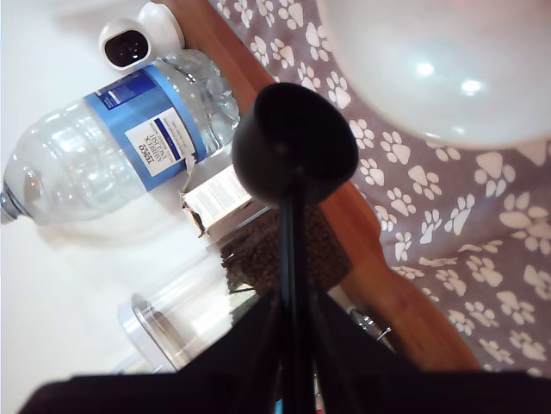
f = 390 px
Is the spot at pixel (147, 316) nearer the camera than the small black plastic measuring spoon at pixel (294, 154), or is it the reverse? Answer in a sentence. Between the spot at pixel (147, 316) and the small black plastic measuring spoon at pixel (294, 154), the one closer to the camera is the small black plastic measuring spoon at pixel (294, 154).
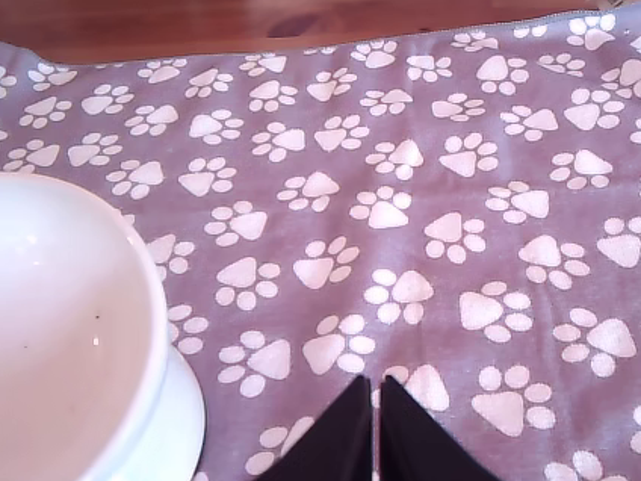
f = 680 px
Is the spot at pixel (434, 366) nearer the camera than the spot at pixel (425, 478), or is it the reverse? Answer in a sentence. Between the spot at pixel (434, 366) and the spot at pixel (425, 478), the one closer to the camera is the spot at pixel (425, 478).
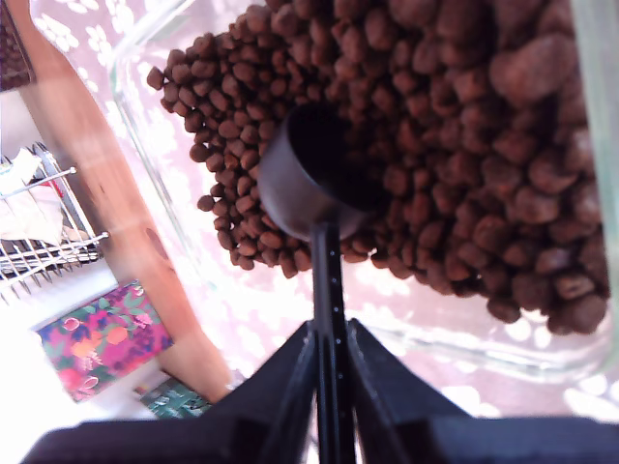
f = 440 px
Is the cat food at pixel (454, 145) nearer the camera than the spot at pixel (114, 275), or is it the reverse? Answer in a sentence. Between the cat food at pixel (454, 145) and the spot at pixel (114, 275), the one closer to the camera is the cat food at pixel (454, 145).
